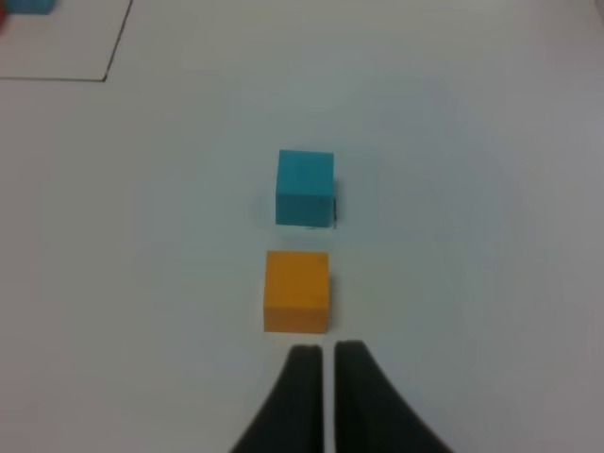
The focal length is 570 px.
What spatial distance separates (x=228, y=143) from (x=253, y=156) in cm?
2.5

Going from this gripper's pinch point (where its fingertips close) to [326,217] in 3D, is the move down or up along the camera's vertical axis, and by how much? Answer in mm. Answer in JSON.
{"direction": "up", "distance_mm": 38}

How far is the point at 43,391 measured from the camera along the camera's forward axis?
0.351 m

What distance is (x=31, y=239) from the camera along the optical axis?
1.356ft

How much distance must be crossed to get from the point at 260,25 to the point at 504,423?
16.52 inches

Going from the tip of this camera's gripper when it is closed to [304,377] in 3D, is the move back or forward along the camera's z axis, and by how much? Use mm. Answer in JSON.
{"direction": "back", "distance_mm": 20}

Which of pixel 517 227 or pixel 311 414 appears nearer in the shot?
pixel 311 414

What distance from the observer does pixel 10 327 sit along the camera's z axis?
374 mm

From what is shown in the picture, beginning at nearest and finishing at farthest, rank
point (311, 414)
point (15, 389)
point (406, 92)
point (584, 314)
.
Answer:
point (311, 414)
point (15, 389)
point (584, 314)
point (406, 92)

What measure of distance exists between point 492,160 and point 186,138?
0.833 feet

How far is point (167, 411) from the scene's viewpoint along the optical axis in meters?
0.347

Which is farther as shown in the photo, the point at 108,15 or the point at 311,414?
the point at 108,15

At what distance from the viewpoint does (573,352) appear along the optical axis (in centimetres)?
38.1

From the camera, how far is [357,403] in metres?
0.091

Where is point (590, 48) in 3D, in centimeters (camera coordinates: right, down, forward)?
(28.1, -17.6, 56.9)

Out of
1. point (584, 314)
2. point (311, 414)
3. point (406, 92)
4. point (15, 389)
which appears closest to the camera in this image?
point (311, 414)

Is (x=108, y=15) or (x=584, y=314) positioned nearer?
(x=584, y=314)

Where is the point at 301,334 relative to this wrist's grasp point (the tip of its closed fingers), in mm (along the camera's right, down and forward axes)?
(-4, 41, 259)

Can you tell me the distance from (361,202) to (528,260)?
0.128 metres

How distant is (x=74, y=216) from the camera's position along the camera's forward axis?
427 mm

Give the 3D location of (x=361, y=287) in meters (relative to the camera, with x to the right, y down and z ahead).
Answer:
(0.041, 0.042, 0.403)

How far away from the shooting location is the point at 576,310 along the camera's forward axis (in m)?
0.399

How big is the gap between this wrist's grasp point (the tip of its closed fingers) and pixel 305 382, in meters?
0.023

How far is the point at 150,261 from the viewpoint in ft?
1.337

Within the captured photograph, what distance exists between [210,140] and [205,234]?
3.76 inches

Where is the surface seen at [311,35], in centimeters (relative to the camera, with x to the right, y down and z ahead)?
(0.8, -18.8, 56.5)

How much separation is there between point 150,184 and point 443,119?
0.254 m
